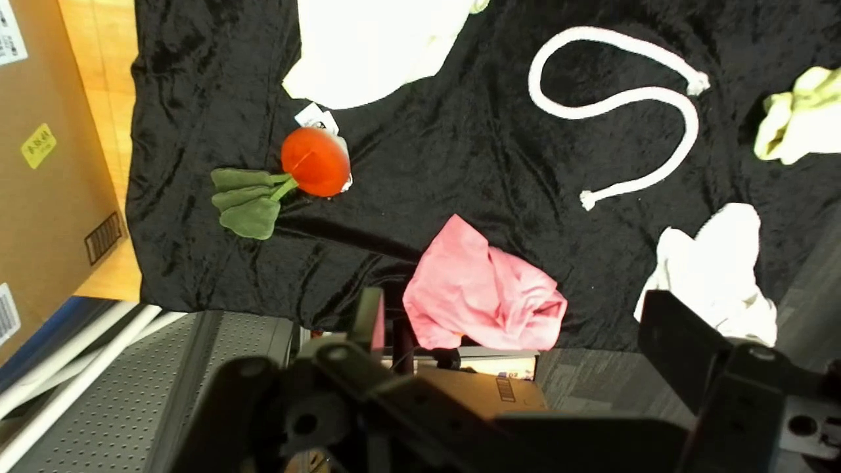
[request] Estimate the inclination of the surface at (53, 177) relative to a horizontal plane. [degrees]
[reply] 89°
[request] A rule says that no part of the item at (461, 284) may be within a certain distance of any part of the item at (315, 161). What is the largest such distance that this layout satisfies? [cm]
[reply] 15.3 cm
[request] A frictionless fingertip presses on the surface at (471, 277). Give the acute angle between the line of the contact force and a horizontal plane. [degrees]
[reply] 76°
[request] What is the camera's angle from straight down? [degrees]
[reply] 29°
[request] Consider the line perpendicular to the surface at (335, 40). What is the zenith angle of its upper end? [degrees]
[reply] 16°
